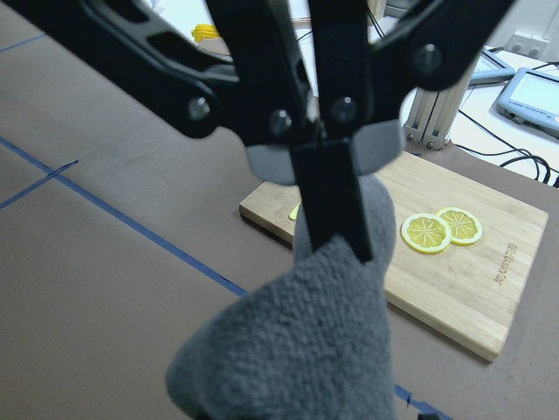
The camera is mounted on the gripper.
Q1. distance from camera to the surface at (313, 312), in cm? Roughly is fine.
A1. Close to 13 cm.

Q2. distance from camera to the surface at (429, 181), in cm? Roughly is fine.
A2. Close to 56 cm.

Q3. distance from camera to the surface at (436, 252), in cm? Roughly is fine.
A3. Close to 47 cm.

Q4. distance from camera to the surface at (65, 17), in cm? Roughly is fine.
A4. Close to 10 cm.

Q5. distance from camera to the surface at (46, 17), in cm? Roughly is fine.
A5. Close to 10 cm.

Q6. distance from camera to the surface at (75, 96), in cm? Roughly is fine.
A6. Close to 70 cm.

